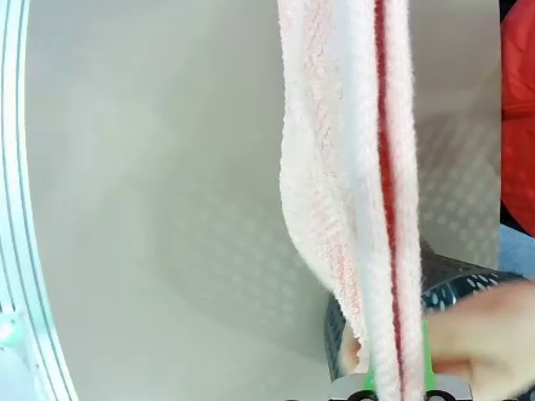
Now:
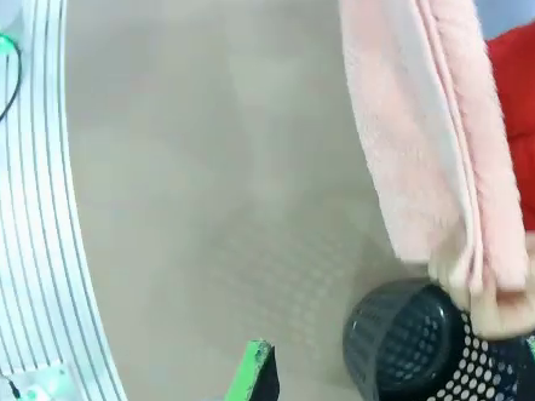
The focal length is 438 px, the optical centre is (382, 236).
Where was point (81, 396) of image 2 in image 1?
[32, 348]
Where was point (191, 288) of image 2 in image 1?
[149, 266]
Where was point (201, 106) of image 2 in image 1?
[189, 37]
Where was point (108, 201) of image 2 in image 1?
[61, 147]
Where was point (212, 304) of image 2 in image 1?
[172, 287]
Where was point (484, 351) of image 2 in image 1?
hidden
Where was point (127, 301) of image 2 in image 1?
[75, 269]
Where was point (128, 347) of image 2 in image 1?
[73, 321]
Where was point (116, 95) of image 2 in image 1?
[87, 13]
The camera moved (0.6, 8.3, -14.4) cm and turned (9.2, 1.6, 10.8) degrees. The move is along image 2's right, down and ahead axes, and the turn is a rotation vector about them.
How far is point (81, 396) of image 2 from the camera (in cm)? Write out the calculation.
In image 1: (32, 348)
Lens distortion: too large to triangulate
Depth by eye ≈ 62.4 cm
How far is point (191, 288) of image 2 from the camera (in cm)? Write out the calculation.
In image 1: (149, 266)
Lens distortion: too large to triangulate
Depth by eye ≈ 58.0 cm
